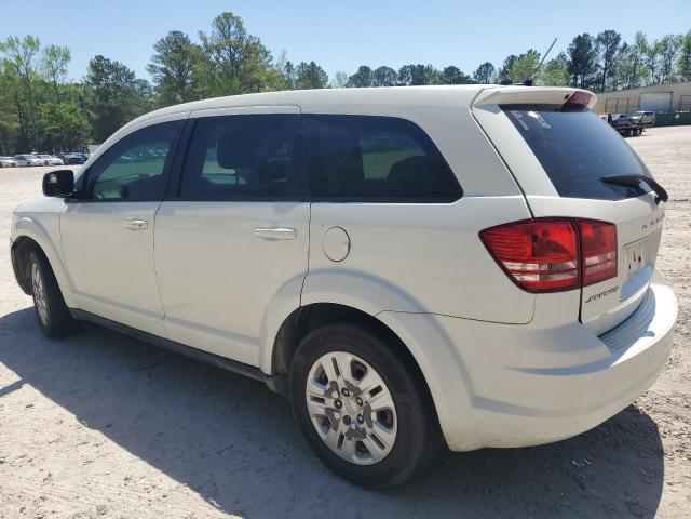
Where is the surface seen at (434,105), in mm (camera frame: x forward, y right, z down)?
(2377, 393, -679)

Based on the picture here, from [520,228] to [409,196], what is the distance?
1.74 ft

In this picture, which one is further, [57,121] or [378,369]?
[57,121]

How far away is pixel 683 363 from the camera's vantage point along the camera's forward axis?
147 inches

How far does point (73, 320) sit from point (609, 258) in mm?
4358

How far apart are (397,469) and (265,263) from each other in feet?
3.91

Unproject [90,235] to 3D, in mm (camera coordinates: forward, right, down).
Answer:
(3928, -1863, -177)

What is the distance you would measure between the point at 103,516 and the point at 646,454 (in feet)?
8.90

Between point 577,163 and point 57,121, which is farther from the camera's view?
point 57,121

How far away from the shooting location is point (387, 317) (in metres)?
2.32

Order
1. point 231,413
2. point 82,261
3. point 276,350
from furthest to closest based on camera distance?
point 82,261 → point 231,413 → point 276,350

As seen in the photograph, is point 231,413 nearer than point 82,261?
Yes

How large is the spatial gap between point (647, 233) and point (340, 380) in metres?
1.62

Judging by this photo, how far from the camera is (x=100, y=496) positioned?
2.65m

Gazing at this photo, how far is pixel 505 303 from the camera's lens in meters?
2.05

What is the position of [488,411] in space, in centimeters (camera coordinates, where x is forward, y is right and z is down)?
(217, 58, 61)

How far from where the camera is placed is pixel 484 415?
218 centimetres

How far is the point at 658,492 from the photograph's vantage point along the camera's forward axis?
2508 mm

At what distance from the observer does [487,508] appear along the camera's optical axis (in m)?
2.46

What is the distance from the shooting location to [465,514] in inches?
95.6

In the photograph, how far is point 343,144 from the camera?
2.68m

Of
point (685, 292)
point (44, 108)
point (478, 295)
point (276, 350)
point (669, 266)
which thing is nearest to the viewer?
point (478, 295)

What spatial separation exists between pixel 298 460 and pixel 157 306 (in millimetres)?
1383
